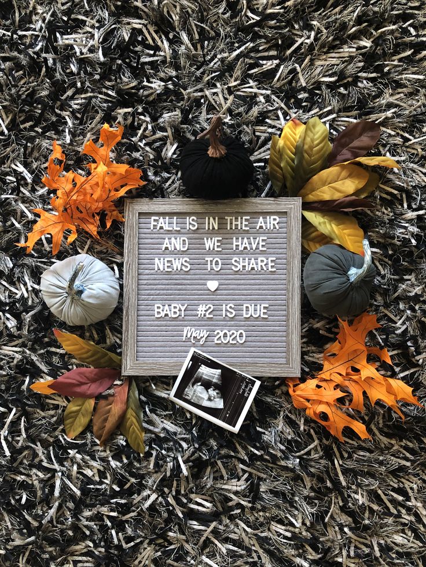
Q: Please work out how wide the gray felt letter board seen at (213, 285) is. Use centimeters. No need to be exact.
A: I'd put it at 25 centimeters.
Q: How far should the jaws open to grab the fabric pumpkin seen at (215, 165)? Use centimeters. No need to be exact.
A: Around 10 centimeters across.
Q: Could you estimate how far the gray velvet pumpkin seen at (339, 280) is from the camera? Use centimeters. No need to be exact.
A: Somewhere near 75 centimeters.
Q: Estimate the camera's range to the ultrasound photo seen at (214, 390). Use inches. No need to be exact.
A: About 31 inches from the camera.
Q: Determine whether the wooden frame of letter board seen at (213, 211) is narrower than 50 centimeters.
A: Yep.
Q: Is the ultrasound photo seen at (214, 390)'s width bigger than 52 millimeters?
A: Yep.
